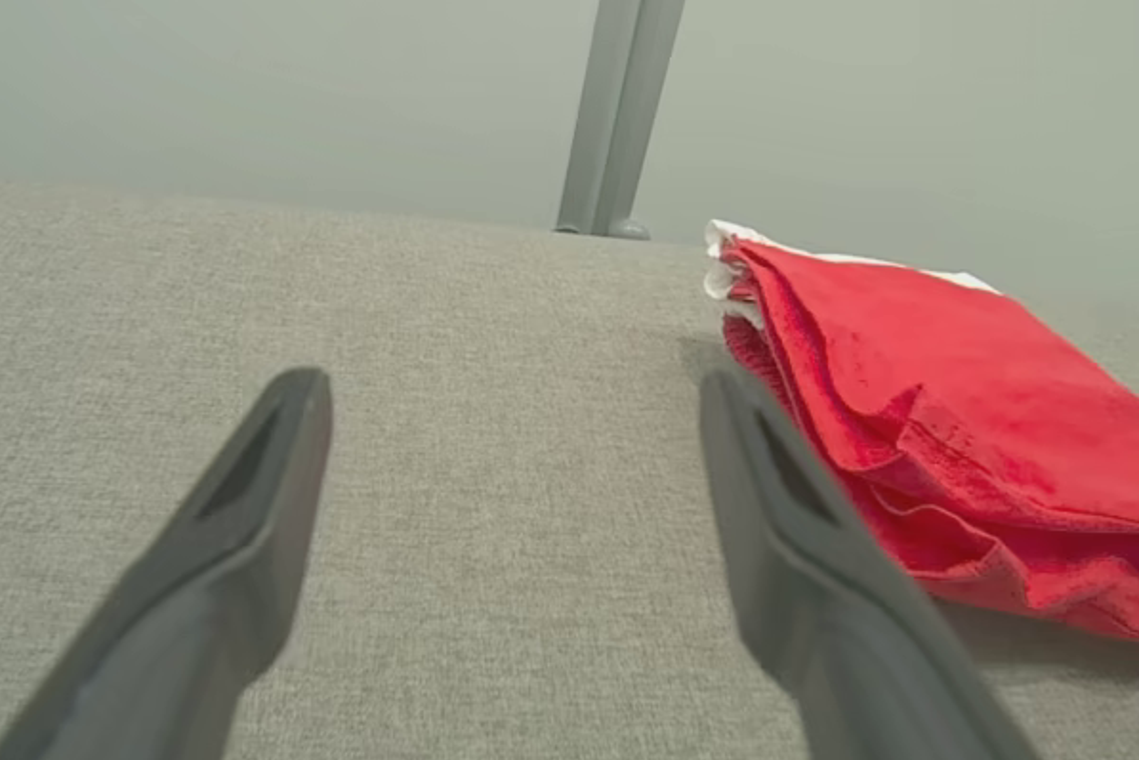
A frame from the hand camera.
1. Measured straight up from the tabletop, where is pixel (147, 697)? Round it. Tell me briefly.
It's 14 centimeters up.
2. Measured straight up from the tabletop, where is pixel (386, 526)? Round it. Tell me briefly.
Its height is 0 centimeters.
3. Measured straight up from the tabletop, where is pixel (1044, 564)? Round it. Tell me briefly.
Its height is 4 centimeters.
